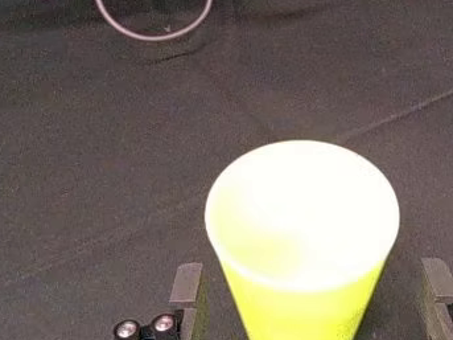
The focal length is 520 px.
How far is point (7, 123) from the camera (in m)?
0.336
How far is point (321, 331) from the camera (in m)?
0.173
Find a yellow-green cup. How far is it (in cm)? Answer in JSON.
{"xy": [301, 213], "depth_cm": 20.3}
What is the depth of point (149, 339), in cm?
15.5
